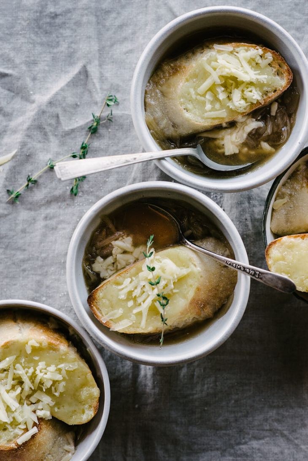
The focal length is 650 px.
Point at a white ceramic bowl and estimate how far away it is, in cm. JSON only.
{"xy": [120, 341], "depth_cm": 49.6}
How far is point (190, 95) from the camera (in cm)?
49.5
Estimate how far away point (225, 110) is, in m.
0.492
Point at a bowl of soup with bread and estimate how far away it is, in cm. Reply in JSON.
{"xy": [155, 274], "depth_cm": 47.6}
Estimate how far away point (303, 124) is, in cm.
49.2
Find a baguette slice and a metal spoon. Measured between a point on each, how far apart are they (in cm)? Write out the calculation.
Baguette slice: at (176, 283), depth: about 48.2 cm
Metal spoon: at (130, 159), depth: about 47.9 cm
Gap across the image: about 9.8 cm
Depth gap = 48.2 - 47.9 = 0.3 cm
Total distance = sqrt(gap across the image^2 + depth gap^2) = sqrt(9.8^2 + 0.3^2) = 9.8 cm
